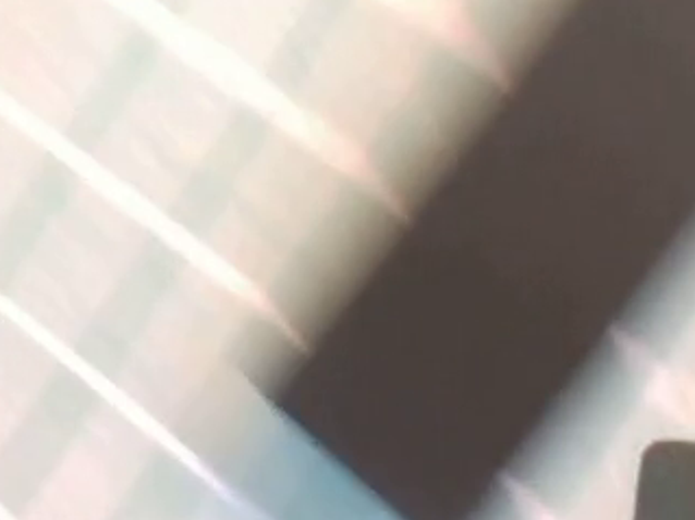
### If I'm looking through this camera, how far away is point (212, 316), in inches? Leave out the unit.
15.7

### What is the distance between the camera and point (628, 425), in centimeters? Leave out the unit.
36.8

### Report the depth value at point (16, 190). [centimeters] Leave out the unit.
42.1

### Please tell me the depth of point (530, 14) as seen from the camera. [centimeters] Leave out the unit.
39.0

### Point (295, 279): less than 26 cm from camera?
No

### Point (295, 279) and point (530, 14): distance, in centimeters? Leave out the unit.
10.4

